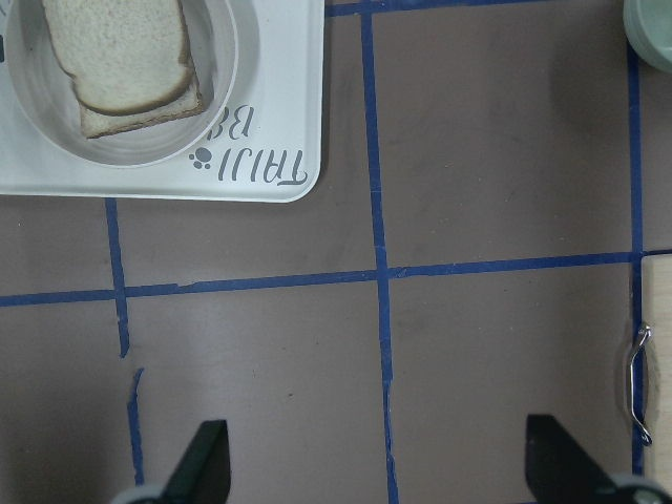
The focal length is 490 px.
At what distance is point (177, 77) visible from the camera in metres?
0.40

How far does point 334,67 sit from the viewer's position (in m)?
0.43

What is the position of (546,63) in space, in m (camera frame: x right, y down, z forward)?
(0.185, -0.167, 0.432)

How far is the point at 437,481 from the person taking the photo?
1.543ft

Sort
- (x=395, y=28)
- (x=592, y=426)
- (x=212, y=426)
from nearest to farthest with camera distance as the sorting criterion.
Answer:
(x=212, y=426), (x=395, y=28), (x=592, y=426)

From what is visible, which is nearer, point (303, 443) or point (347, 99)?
point (347, 99)

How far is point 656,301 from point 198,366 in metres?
0.42

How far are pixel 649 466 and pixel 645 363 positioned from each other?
0.10m

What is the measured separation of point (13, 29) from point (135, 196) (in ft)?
0.58

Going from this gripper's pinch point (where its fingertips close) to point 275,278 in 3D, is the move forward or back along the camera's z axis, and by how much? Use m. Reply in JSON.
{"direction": "forward", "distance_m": 0.293}

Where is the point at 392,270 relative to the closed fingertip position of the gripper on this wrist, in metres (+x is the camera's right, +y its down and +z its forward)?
(0.038, -0.041, 0.292)

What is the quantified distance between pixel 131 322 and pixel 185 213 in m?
0.11

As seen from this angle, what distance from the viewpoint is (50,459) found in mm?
469

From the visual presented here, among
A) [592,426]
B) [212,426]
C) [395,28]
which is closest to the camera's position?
[212,426]

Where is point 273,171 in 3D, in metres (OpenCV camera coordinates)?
(-0.059, -0.073, 0.443)

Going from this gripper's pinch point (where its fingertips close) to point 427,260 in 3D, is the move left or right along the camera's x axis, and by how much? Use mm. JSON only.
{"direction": "right", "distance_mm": 71}

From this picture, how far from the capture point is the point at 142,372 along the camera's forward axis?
1.505 feet

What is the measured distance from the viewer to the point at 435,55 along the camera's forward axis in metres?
0.43

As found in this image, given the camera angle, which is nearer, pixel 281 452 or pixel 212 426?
pixel 212 426

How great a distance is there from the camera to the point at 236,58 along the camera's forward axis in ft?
1.42

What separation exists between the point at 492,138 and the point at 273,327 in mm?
265

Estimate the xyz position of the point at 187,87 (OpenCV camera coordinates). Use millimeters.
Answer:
(-127, -139, 411)

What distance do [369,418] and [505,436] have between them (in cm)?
13.1

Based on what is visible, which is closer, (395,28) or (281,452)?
(395,28)

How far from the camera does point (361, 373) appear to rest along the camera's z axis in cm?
46.1

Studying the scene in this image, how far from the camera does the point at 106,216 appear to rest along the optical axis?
17.73 inches

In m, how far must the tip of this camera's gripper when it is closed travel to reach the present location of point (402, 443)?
0.34
